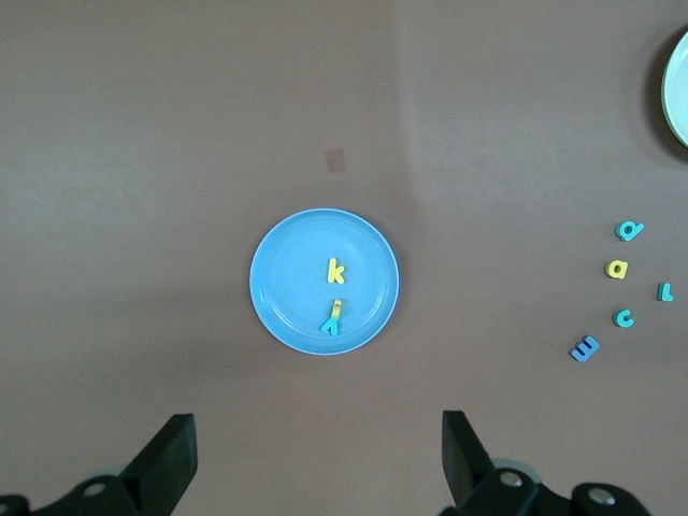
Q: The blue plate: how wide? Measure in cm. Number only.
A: 19.9
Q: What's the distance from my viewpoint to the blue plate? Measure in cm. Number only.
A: 57.2
